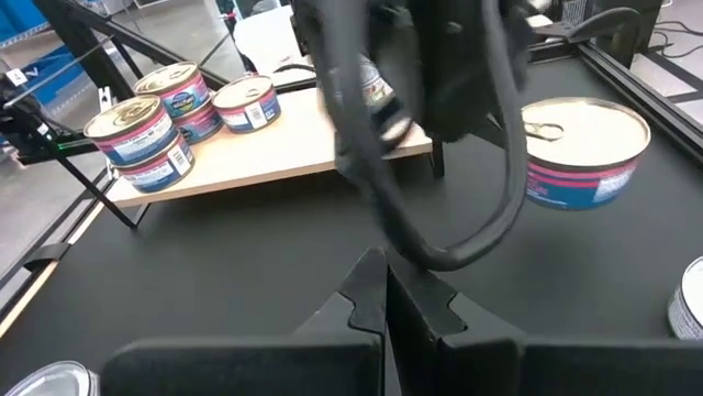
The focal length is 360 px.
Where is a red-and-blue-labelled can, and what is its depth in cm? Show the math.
Pixel: (130, 131)
Opposite edges: (101, 149), (166, 112)
Size in pixels = √((166 - 101)² + (149 - 112)²) = 75 px
Physical size ≈ 7.6 cm
Depth = focal length · physical size / size in pixels = 360 · 7.6 / 75 = 36.5 cm
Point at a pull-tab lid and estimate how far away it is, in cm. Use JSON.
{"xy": [62, 378], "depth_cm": 27.5}
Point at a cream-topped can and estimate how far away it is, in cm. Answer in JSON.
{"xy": [589, 136], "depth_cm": 25.5}
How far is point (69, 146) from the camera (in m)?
0.677
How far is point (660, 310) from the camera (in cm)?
24.4
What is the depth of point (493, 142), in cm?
25.1
